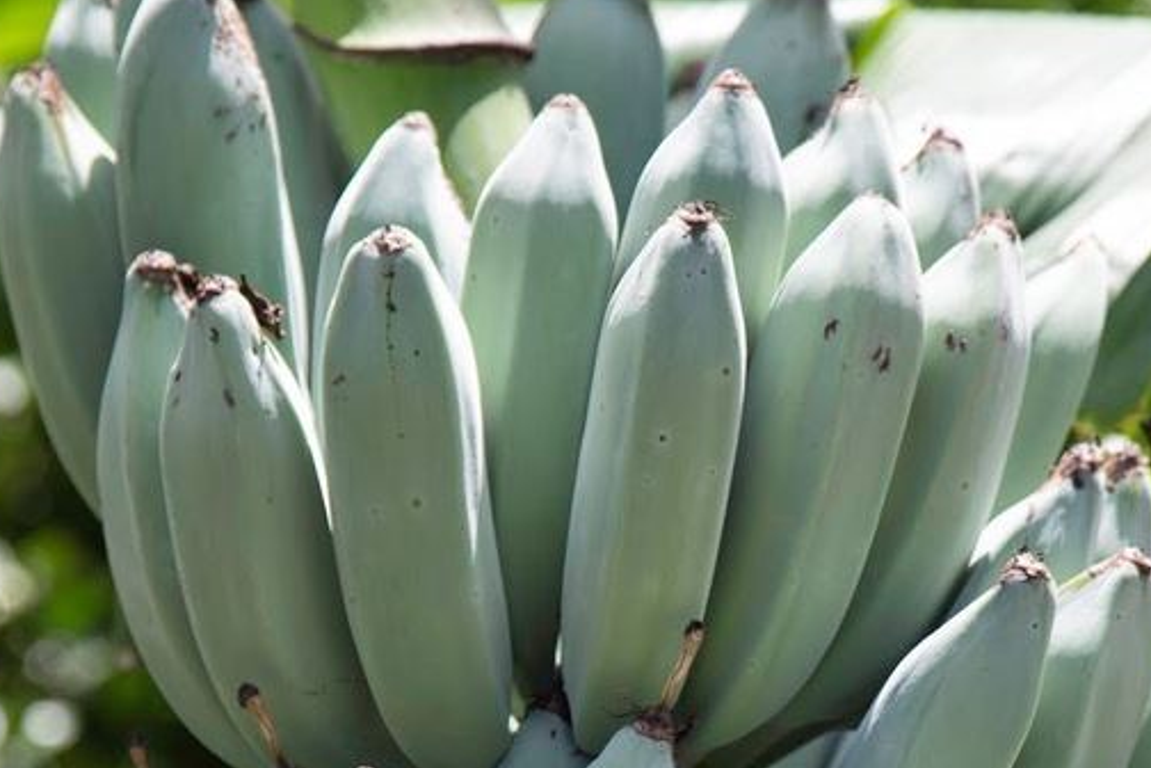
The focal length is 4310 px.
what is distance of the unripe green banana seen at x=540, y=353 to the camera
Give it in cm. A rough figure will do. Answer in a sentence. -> Relative to the camera, the unripe green banana seen at x=540, y=353 sits at a depth of 115 cm.
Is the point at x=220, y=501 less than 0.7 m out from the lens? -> no
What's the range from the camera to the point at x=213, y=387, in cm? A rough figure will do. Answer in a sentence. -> The estimated depth of the point at x=213, y=387 from the camera is 111 cm.
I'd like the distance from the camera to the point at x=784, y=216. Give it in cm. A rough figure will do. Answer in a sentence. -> Looking through the camera, the point at x=784, y=216 is about 115 cm away.
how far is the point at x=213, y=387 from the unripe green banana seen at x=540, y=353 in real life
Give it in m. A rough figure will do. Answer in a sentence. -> The distance from the unripe green banana seen at x=540, y=353 to the point at x=213, y=387 is 0.09 m.
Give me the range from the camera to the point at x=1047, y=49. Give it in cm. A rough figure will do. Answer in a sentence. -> The estimated depth of the point at x=1047, y=49 from the camera is 141 cm.
